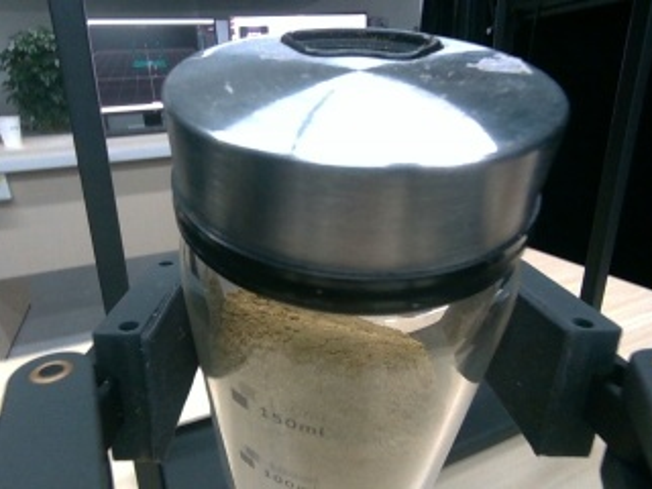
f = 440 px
The distance from the camera to point column 412, row 331 comes out to 6.4 centimeters.
The picture puts the jar located at column 347, row 306 at a depth of 6.0 centimeters.
From the viewpoint of this photo, point column 563, row 198 is 129.0 centimeters away.
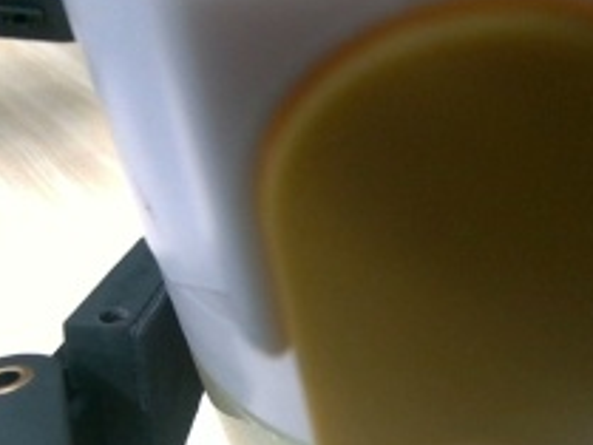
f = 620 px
The distance from the camera to point column 21, row 435 comes out to 6.5 centimeters.
The picture puts point column 24, row 344 at a depth of 27.1 centimeters.
From the viewpoint of this photo, point column 171, row 440 is 8.5 centimeters away.
